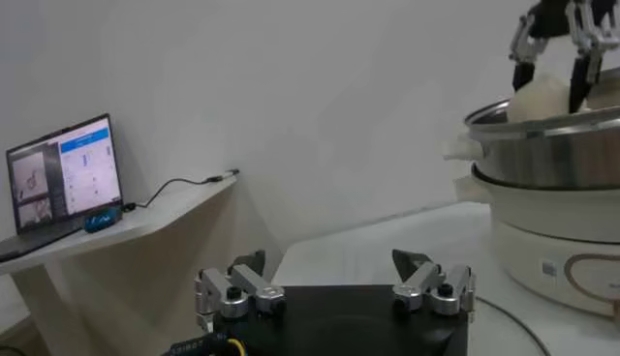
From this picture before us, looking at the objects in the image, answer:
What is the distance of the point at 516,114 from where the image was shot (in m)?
0.373

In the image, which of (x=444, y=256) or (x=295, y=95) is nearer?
(x=444, y=256)

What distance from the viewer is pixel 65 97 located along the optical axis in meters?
0.814

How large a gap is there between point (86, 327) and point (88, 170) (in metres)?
0.543

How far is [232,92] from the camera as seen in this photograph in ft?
2.451

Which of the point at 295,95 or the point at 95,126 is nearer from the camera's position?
the point at 295,95

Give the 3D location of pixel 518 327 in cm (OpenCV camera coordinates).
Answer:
(22.7, 16.2, 34.7)

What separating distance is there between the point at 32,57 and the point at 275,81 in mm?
637

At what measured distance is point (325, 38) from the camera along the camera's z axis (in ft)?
2.256

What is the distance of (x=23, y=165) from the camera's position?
858 mm

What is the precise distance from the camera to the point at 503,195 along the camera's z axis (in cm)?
36.7

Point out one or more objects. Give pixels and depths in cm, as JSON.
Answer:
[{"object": "open laptop", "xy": [61, 183], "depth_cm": 82.3}]

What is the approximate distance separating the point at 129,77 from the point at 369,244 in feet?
2.285

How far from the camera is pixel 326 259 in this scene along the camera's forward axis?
66.0 centimetres

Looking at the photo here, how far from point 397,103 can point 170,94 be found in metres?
0.538

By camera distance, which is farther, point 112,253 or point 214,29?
point 112,253

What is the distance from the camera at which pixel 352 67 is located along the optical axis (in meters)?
0.694

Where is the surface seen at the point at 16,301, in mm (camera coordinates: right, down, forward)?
(-873, 354, 931)
